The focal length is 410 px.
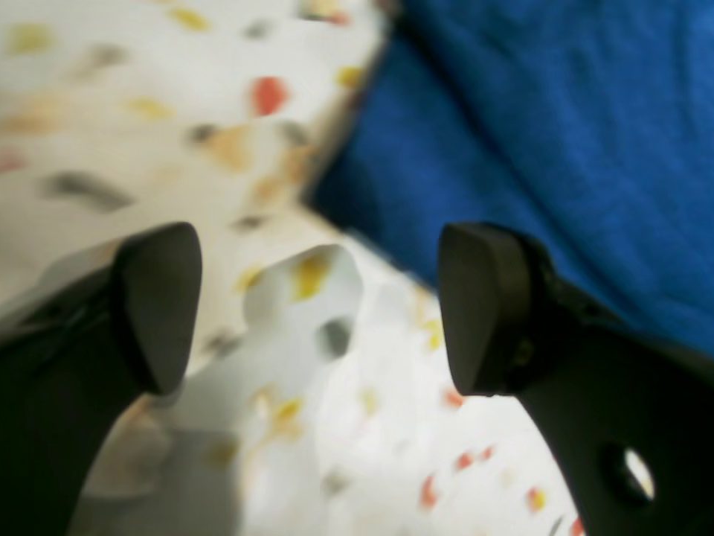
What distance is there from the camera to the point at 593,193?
0.20 metres

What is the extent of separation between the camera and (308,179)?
141mm

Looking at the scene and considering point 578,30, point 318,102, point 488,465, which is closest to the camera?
point 318,102

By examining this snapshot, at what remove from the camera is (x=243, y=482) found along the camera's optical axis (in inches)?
4.66

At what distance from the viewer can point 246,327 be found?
128mm

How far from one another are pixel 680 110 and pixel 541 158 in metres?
0.12

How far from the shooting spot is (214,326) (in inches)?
4.86

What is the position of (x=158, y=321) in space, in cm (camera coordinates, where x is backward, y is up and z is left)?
(-8.2, -1.1, 4.2)

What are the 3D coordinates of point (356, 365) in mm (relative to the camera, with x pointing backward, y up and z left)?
(-142, -34, 0)

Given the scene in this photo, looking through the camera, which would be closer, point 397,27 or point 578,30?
point 397,27

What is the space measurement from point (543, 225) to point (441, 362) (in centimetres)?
8.1

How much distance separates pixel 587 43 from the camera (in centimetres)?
20.3

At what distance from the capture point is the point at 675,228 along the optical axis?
8.99 inches

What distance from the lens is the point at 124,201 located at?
0.11 meters

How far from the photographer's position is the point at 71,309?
6.6 cm

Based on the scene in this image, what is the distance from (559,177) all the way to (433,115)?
67mm

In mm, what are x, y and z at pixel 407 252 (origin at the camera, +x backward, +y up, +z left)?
(-156, 6, -19)

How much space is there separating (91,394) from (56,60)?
9.5cm

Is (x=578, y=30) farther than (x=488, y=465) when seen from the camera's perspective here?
Yes

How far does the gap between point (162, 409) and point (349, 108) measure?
0.390ft

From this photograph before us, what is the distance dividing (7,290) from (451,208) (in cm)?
14.9

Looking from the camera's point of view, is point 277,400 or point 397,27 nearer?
point 277,400

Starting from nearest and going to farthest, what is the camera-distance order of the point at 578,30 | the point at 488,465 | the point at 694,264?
the point at 488,465 → the point at 578,30 → the point at 694,264
